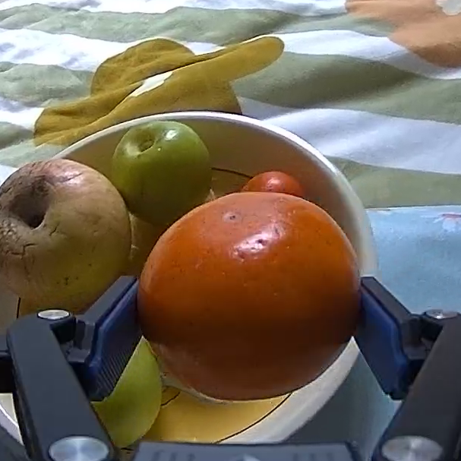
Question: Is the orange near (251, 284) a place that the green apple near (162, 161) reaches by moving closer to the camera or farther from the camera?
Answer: closer

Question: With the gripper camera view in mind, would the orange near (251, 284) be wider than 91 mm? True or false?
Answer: false

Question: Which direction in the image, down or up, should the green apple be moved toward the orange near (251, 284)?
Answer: down

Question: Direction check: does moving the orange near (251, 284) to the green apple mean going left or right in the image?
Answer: left

